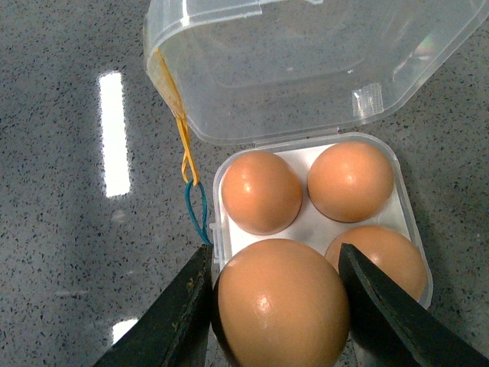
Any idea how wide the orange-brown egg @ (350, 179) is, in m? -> 0.040
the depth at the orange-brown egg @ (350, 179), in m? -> 0.139
